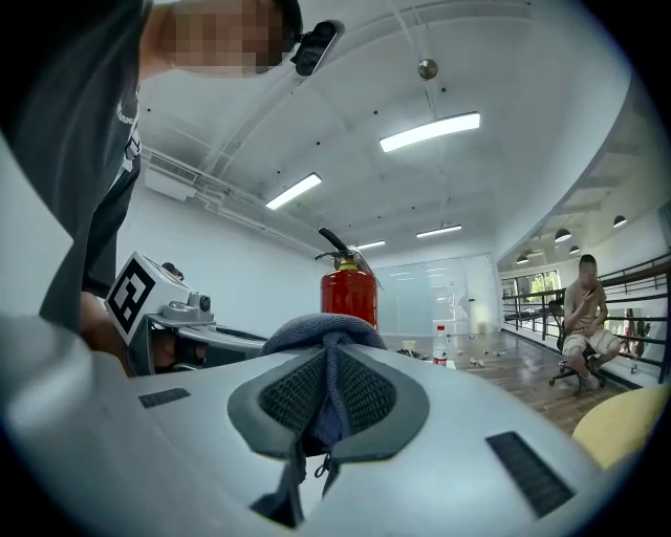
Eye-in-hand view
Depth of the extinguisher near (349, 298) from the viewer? 30.2 cm
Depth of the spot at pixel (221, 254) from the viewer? 303.6 cm
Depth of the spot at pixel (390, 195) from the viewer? 377.1 cm
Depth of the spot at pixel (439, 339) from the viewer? 58.8 cm
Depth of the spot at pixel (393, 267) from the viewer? 537.4 cm
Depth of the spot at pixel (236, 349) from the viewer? 9.9 cm
